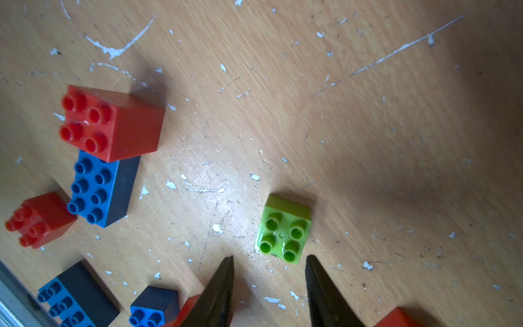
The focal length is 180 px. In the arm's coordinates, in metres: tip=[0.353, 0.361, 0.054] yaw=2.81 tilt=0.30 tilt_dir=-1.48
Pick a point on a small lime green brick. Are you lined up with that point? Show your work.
Small lime green brick: pixel (282, 229)
Spot straight below the gripper: (270, 240)
Gap right in the image: about 0.008 m
Gap up in the image: about 0.006 m
Image right, in the arm's axes = (cos(yaw), sin(yaw)) = (cos(2.81), sin(2.81)) = (-0.946, 0.326)
Image up, in the arm's axes = (-sin(yaw), cos(yaw)) = (-0.326, -0.946)
Move = gap right * image right + gap up * image up = 0.008 * (-0.946, 0.326) + 0.006 * (-0.326, -0.946) = (-0.010, -0.003) m
Goal = tip + move = (0.353, 0.361) + (-0.010, -0.003) = (0.343, 0.358) m
Length of the move = sqrt((-0.010)^2 + (-0.003)^2) = 0.010 m
Lined up (within 0.02 m)? 0.010 < 0.02, so yes
